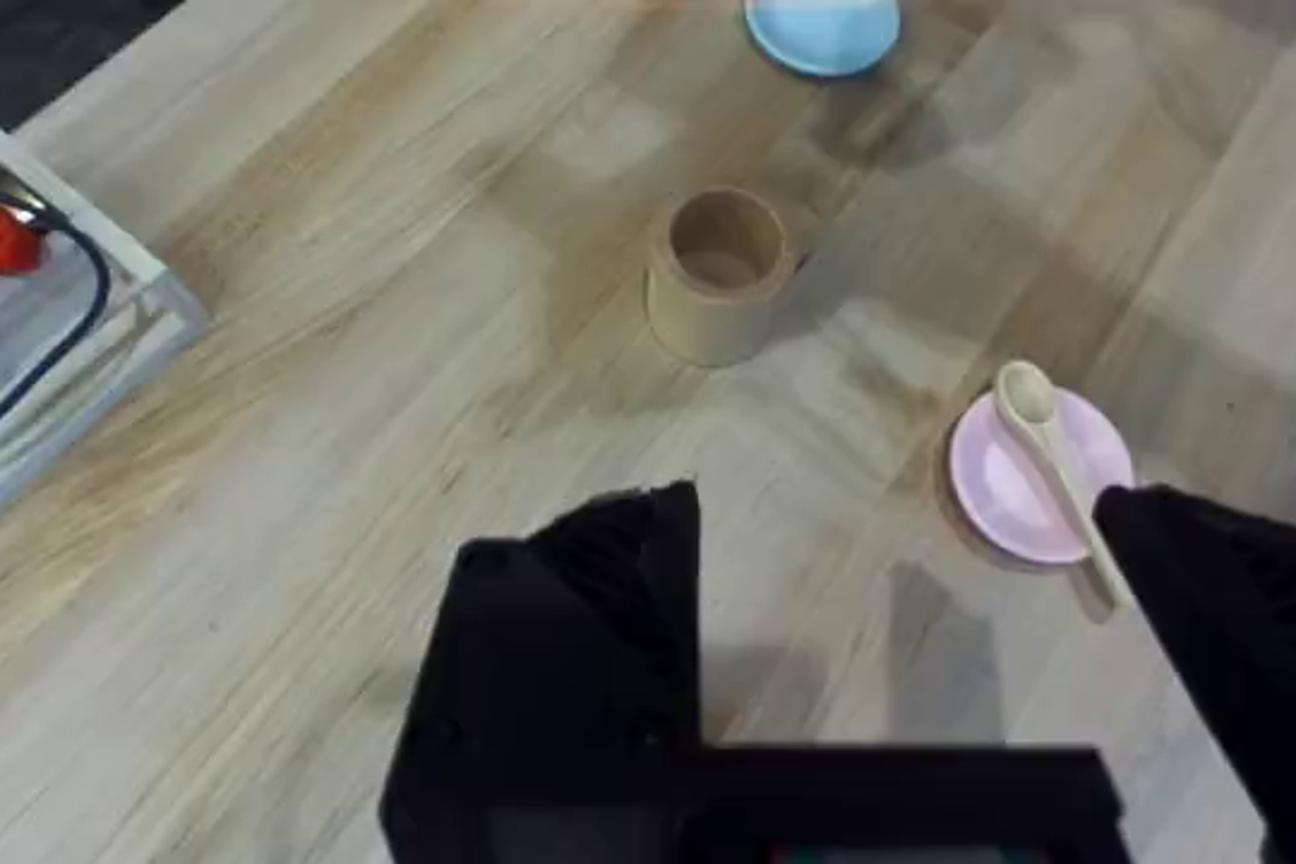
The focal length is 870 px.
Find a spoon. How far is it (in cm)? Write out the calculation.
Location: (1026, 387)
Edges: (1010, 364), (1116, 606)
Apparent size = sqrt((1116 - 1010)^2 + (606 - 364)^2) = 264 px
Physical size: about 11.0 cm
Distance from the camera = focal length * physical size / apparent size = 870 * 11.0 / 264 = 36.2 cm
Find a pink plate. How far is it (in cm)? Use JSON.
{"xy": [1004, 493], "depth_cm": 37.2}
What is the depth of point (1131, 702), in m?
0.351
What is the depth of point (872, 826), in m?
0.113
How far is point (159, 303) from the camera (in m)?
0.344
